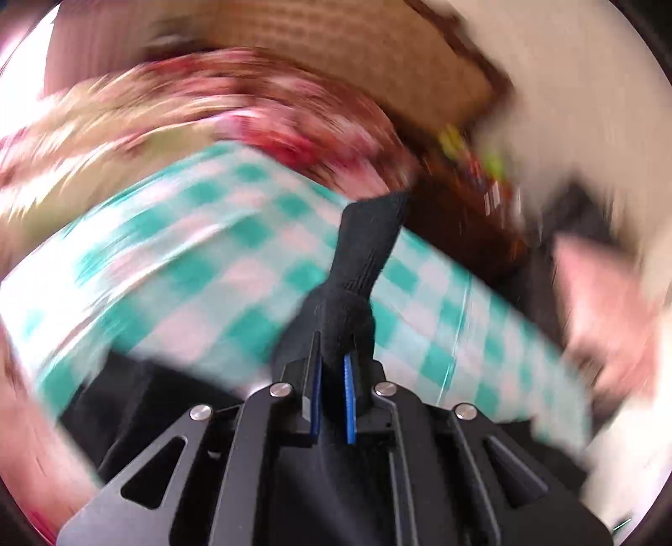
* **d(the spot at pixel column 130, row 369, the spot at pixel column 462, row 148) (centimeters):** 136.6
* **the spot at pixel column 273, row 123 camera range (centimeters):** 63.1
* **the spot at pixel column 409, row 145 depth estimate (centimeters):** 119.8
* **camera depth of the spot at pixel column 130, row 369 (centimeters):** 18.7
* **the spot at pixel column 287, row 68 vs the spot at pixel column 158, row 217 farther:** spot at pixel column 287, row 68
